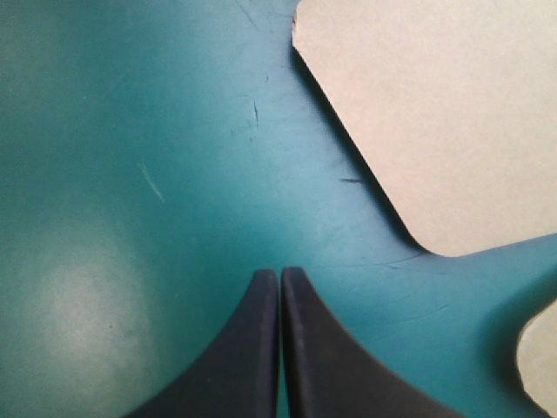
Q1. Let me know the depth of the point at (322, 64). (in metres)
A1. 0.187

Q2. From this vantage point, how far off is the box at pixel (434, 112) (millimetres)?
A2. 186

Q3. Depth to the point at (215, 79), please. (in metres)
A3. 0.186

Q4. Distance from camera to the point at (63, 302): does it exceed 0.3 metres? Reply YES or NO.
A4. NO

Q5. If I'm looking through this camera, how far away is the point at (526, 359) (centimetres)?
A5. 17.6

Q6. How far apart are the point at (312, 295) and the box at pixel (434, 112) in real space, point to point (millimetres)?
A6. 120

